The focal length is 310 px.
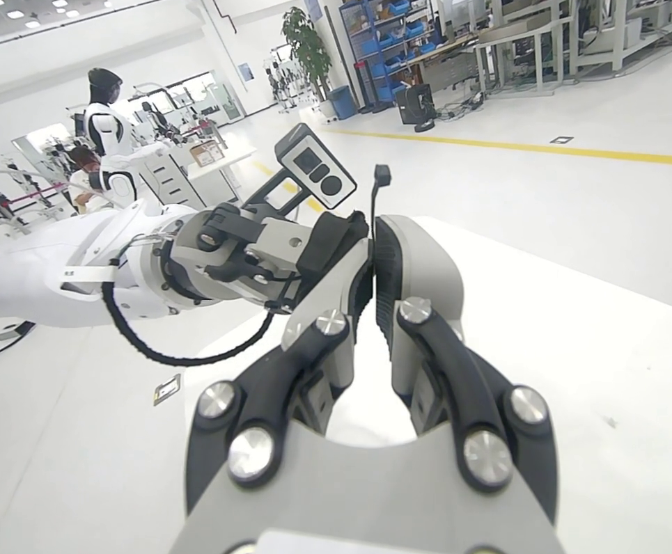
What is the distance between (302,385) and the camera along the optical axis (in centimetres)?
8.0

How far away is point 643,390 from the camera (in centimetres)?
30.4

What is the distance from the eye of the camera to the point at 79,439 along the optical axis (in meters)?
1.700

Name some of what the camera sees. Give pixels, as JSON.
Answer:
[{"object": "zip tie", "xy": [381, 172]}]

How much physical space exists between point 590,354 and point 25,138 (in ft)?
24.669

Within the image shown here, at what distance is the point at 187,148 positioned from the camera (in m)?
2.745

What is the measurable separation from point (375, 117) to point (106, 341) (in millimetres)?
4003

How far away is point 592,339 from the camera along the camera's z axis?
1.183ft

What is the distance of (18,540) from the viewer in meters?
1.409

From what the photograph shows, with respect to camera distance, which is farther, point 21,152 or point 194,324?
point 21,152

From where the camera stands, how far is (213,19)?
5.271 m

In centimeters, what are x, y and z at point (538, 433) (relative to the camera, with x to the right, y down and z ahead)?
(4.1, 3.1, 6.3)

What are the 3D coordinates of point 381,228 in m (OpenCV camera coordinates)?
(0.018, -0.019, 0.117)

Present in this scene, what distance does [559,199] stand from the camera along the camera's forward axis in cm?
154.7

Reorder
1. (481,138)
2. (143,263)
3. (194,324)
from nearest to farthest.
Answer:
(143,263) → (194,324) → (481,138)

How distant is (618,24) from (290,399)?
4.085 m

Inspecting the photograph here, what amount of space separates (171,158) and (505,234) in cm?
283.1

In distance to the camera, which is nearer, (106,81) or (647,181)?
(647,181)
